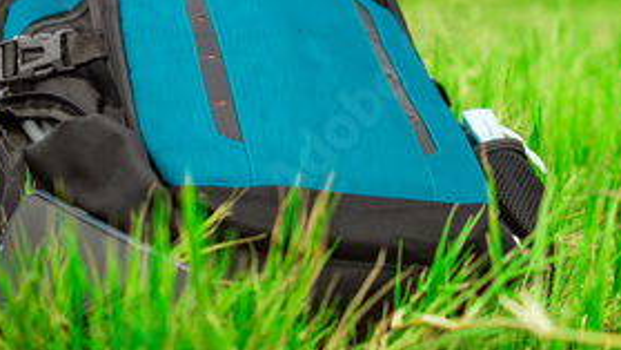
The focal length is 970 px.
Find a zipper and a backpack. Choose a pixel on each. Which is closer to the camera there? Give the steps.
Zipper: at (397, 83), depth ≈ 78.9 cm
Backpack: at (230, 83), depth ≈ 69.6 cm
Depths: 69.6 < 78.9
Answer: backpack
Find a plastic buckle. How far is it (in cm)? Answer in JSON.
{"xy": [32, 56], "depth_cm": 73.2}
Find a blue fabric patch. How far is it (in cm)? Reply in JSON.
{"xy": [283, 81], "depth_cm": 70.6}
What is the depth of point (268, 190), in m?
0.617
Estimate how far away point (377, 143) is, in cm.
68.1
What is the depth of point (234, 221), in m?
0.596
